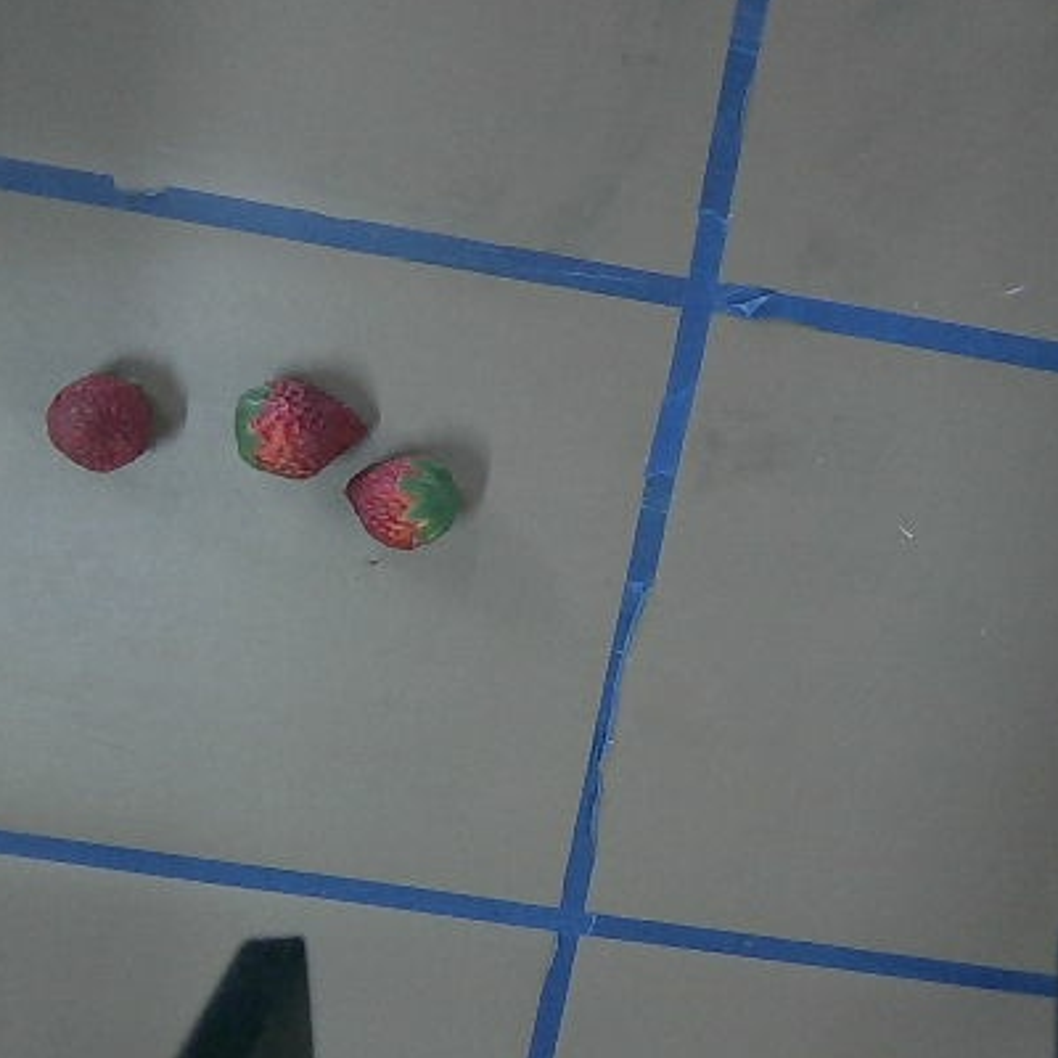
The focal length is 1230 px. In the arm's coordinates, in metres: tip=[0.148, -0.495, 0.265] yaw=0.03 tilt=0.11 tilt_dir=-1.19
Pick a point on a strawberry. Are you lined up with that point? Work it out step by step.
Strawberry: at (294, 427)
Spot straight below the gripper: (595, 526)
Gap right in the picture ≈ -0.094 m
Gap up in the picture ≈ 0.041 m
Picture right, in the arm's axes = (cos(yaw), sin(yaw)) = (cos(0.03), sin(0.03)) = (1.000, 0.030)
Picture up, in the arm's axes = (-sin(yaw), cos(yaw)) = (-0.030, 1.000)
Move = gap right * picture right + gap up * picture up = -0.094 * (1.000, 0.030) + 0.041 * (-0.030, 1.000) = (-0.095, 0.038) m
New position = tip + move = (0.148, -0.495) + (-0.095, 0.038) = (0.053, -0.457) m
Distance to move = sqrt((-0.095)^2 + 0.038^2) = 0.102 m
Lined up (within 0.02 m)? 0.102 >= 0.02, so no
